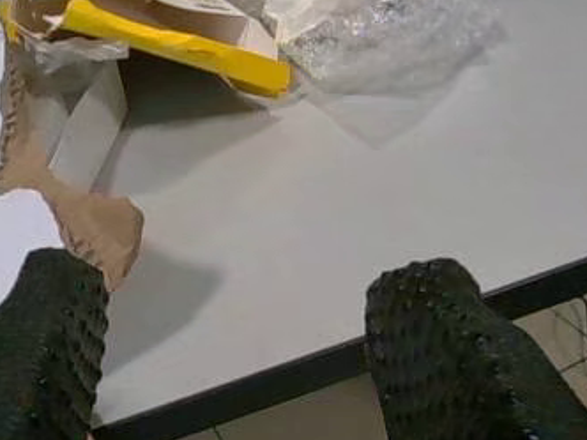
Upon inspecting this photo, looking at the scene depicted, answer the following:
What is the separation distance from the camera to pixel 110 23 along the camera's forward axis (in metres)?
0.26

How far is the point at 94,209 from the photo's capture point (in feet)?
0.65

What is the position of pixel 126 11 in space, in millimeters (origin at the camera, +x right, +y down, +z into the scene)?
(-69, -86, 286)

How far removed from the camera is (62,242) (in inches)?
7.52

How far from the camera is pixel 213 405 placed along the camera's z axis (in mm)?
200

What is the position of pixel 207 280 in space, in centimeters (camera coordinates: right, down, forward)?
(-2.8, 2.0, 23.2)

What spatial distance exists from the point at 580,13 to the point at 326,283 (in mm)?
203

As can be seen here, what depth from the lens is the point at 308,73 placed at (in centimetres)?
31.9

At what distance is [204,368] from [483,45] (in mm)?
207

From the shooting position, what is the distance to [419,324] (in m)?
0.09

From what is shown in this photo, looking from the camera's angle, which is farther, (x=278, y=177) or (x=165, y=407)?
(x=278, y=177)

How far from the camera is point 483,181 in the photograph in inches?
10.13

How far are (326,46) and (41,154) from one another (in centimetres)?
13.6

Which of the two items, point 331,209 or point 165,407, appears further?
point 331,209

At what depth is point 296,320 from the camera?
8.44 inches

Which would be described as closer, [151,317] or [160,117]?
[151,317]

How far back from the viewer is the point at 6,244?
19.5 centimetres

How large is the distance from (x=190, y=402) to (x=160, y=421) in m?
0.01

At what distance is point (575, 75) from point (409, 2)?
0.07 meters

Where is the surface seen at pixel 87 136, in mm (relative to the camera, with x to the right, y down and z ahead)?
(-86, -35, 288)

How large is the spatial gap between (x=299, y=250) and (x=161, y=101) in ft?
0.42
